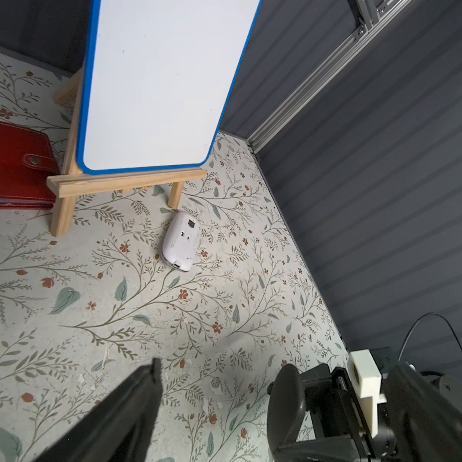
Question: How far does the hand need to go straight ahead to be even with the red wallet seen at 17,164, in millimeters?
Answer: 237 mm

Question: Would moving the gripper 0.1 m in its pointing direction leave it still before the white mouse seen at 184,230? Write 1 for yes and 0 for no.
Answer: 1

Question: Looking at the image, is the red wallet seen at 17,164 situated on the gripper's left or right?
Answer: left

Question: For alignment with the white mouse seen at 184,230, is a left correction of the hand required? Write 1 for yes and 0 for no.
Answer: 1

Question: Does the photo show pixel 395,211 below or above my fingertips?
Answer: above

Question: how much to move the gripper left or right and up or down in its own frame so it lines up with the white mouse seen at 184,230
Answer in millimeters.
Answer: 141 mm to the left; 105 mm down

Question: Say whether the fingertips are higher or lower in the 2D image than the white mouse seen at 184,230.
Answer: lower

